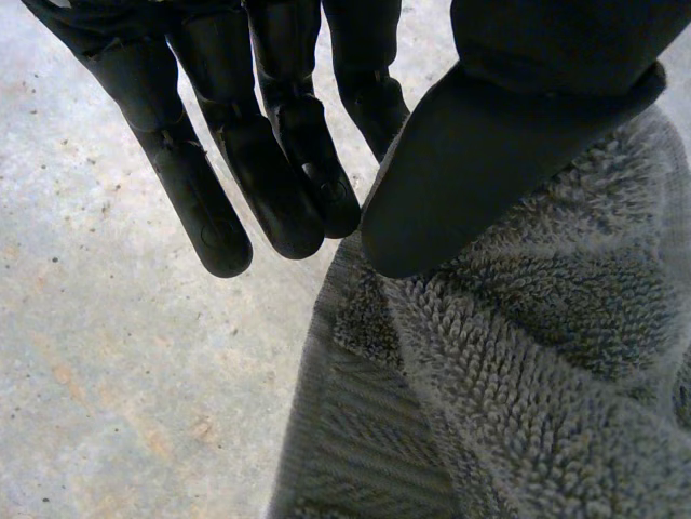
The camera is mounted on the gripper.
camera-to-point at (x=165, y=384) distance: 59.2 cm
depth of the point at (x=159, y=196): 63.4 cm
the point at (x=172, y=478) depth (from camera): 56.7 cm
